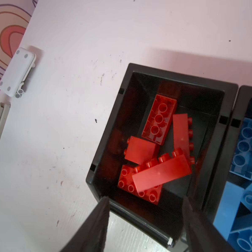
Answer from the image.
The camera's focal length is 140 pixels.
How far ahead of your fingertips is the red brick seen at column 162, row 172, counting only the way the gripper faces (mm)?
51
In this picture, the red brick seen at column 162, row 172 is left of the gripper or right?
right
